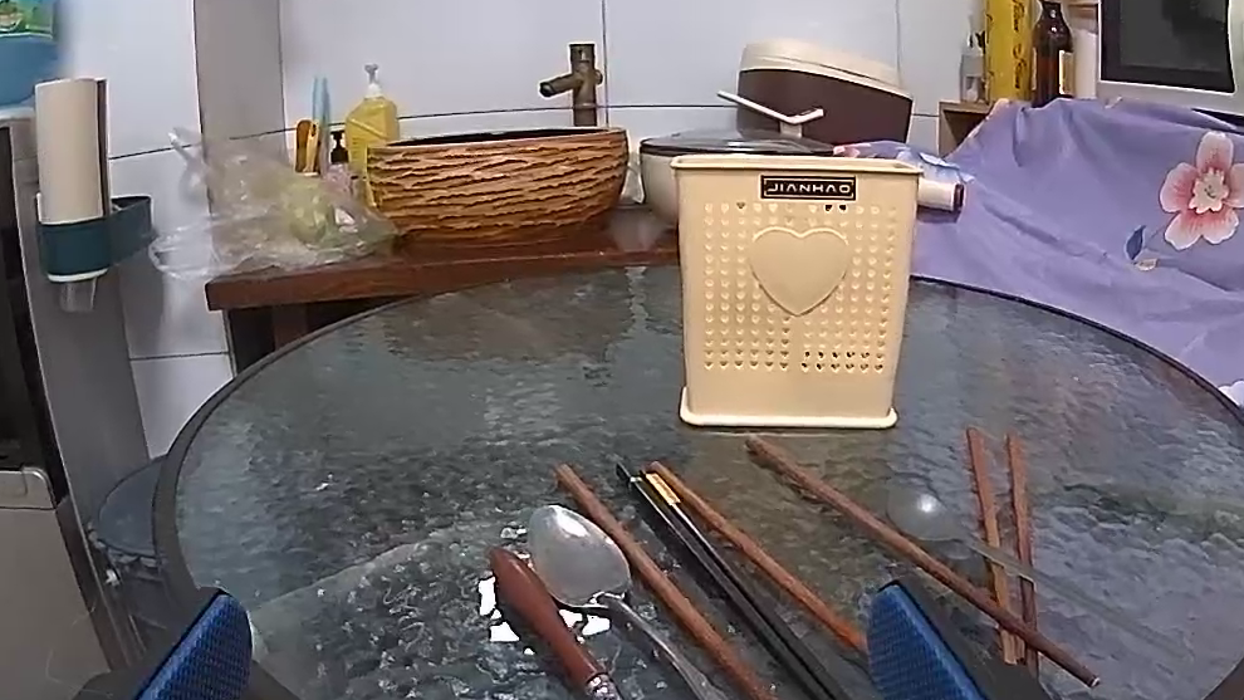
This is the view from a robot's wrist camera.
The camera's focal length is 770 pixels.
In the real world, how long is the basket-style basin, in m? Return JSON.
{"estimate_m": 0.365}

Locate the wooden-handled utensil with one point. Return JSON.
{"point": [549, 628]}

